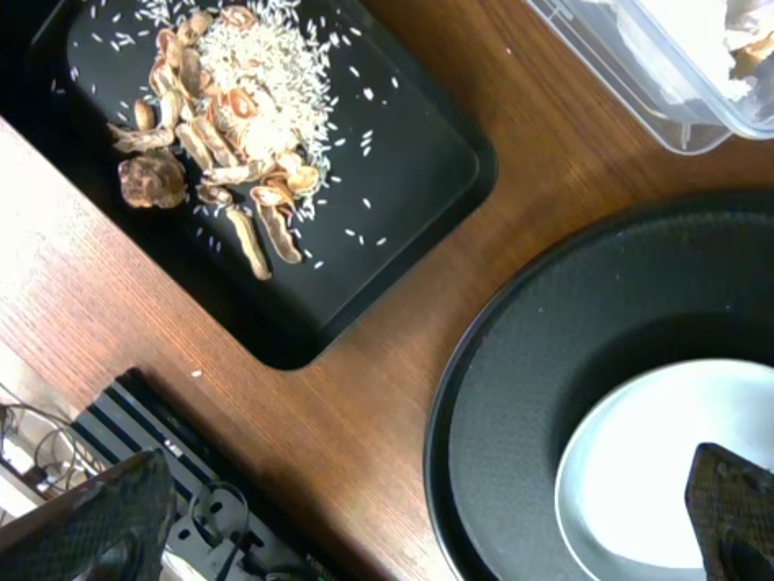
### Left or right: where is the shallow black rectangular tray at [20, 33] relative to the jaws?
Left

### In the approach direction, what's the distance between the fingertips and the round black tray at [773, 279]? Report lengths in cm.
22.1 cm

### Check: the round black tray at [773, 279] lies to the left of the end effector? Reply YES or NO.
NO

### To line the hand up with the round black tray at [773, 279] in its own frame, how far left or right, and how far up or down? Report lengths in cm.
20.5 cm to the right; 6.4 cm down

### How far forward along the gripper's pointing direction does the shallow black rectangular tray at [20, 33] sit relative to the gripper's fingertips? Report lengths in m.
0.280 m

